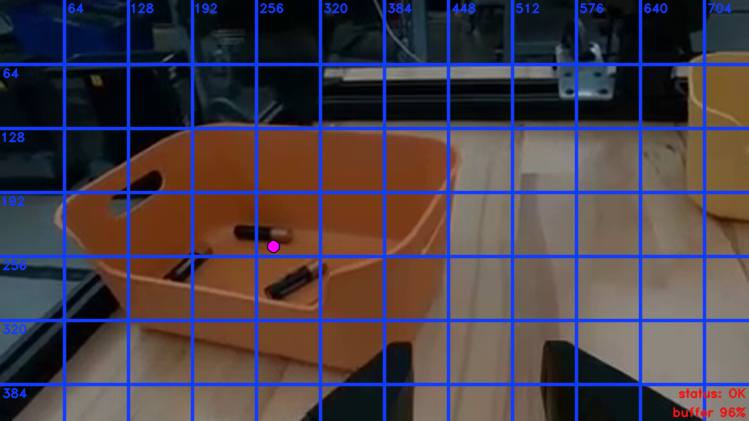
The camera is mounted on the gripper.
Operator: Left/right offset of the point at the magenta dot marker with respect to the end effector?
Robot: left 4.5 inches
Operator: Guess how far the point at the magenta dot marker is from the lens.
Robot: 16.0 inches
